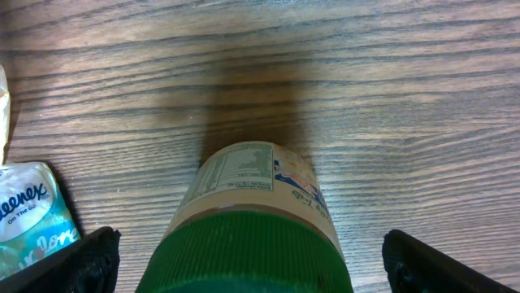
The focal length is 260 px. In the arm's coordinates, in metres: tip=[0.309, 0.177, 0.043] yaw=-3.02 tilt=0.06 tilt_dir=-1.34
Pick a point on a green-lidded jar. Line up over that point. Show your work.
Green-lidded jar: pixel (249, 241)
Spot straight below the gripper: (258, 176)
Gap right in the picture ≈ -0.002 m
Gap up in the picture ≈ 0.020 m, ignoring height (the point only appears below the landing spot because of the viewpoint)
Picture right, in the arm's axes = (cos(yaw), sin(yaw)) = (cos(-3.02), sin(-3.02)) = (-0.993, -0.121)
Picture up, in the arm's axes = (-sin(yaw), cos(yaw)) = (0.121, -0.993)
Move = gap right × picture right + gap up × picture up = -0.002 × (-0.993, -0.121) + 0.020 × (0.121, -0.993) = (0.004, -0.020) m
Goal = tip + move = (0.309, 0.177) + (0.004, -0.020) = (0.313, 0.157) m
Length of the move = √(0.004² + (-0.020)²) = 0.02040 m
Lined up to begin with (within 0.02 m)? 0.02040 ≥ 0.02, so no
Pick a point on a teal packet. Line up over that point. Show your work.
Teal packet: pixel (38, 230)
Spot straight below the gripper: (258, 176)
Gap right in the picture ≈ -0.109 m
Gap up in the picture ≈ -0.020 m
Picture right, in the arm's axes = (cos(yaw), sin(yaw)) = (cos(-3.02), sin(-3.02)) = (-0.993, -0.121)
Picture up, in the arm's axes = (-sin(yaw), cos(yaw)) = (0.121, -0.993)
Move = gap right × picture right + gap up × picture up = -0.109 × (-0.993, -0.121) + (-0.020) × (0.121, -0.993) = (0.106, 0.033) m
Goal = tip + move = (0.309, 0.177) + (0.106, 0.033) = (0.415, 0.210) m
Length of the move = √(0.106² + 0.033²) = 0.111 m
Lined up to begin with (within 0.02 m)? 0.111 ≥ 0.02, so no
